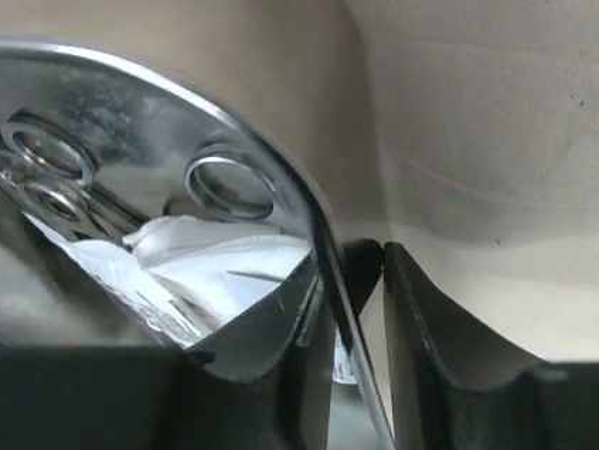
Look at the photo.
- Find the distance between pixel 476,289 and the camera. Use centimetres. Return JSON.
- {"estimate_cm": 16.5}
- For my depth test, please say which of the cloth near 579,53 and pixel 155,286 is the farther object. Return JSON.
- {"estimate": "pixel 155,286"}
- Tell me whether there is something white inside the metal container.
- Yes, there is crumpled white material lying inside it.
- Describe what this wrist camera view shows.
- Dark gripper fingers reach in from the bottom of the view, on either side of the rim of a shiny metal tray or basin. Inside the container are metal tools with ring-shaped handles and some crumpled white material. Pale, beige fabric-like surfaces fill the background.
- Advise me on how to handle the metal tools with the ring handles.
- Pick them up by their ring handles and keep clear of the other ends, which may be sharp.
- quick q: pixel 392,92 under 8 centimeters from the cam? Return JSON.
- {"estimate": false}
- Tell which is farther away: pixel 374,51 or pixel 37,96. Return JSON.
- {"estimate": "pixel 37,96"}
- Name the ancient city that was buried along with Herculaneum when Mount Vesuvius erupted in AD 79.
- Pompeii was buried along with Herculaneum in that eruption.
